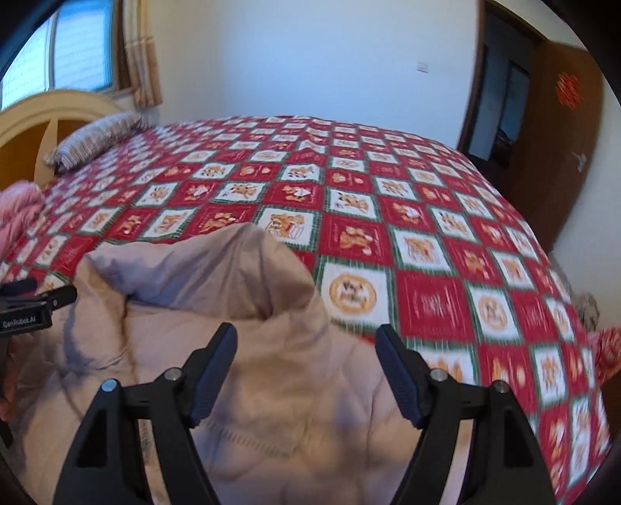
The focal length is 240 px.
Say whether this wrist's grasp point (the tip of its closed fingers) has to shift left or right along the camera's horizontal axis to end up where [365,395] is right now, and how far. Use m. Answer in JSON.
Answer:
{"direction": "right", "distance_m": 0.045}

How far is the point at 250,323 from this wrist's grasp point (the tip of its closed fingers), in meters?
0.090

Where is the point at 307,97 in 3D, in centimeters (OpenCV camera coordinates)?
(3.1, -127.4, 147.8)

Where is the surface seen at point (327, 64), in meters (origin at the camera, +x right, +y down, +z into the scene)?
(0.177, -1.470, 1.276)

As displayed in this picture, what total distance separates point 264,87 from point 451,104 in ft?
4.862

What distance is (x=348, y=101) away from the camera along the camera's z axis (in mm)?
1471

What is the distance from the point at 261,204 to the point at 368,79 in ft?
5.533

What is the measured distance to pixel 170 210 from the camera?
1.204 feet

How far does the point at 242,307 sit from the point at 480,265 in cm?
34.0

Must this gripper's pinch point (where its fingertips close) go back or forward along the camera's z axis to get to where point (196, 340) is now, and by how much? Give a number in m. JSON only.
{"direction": "forward", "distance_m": 0.059}

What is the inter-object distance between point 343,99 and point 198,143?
1332 millimetres

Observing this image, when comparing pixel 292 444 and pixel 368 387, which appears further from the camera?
pixel 368 387

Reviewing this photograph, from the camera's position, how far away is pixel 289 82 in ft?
4.595

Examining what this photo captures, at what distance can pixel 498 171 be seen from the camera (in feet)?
7.983

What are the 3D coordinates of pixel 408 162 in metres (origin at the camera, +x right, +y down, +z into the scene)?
(0.293, -0.286, 0.575)

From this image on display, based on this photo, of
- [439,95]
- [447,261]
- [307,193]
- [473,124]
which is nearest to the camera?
[447,261]

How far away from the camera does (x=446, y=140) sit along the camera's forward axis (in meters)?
1.520

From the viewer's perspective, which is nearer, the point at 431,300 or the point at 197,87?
the point at 431,300

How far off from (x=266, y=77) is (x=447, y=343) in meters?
1.951

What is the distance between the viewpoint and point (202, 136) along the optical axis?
2.413 feet

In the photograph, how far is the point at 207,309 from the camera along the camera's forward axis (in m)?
0.211

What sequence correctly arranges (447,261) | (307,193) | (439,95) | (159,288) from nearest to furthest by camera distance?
(159,288) < (447,261) < (307,193) < (439,95)

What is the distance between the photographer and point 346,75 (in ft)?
4.333

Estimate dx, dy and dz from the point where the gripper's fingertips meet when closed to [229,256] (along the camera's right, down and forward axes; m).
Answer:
(-0.067, -0.045, 0.075)

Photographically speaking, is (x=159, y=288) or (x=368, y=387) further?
(x=159, y=288)

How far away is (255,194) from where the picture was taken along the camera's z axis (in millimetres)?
398

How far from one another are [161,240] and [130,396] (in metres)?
0.302
